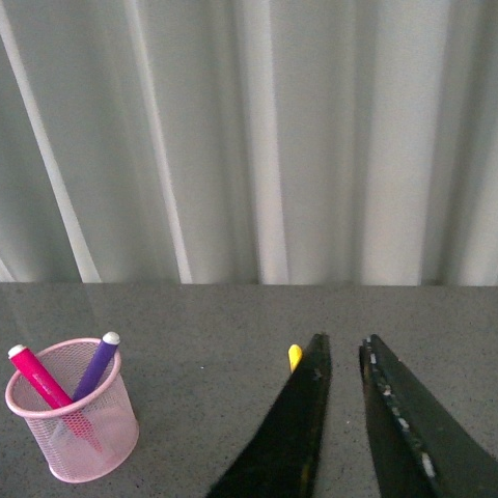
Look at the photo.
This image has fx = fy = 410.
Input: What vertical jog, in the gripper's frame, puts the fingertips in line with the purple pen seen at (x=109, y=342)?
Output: down: 17.0 cm
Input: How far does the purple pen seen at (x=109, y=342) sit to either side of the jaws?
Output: left: 17.2 cm
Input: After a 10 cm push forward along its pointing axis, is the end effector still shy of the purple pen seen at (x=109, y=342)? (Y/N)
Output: Y
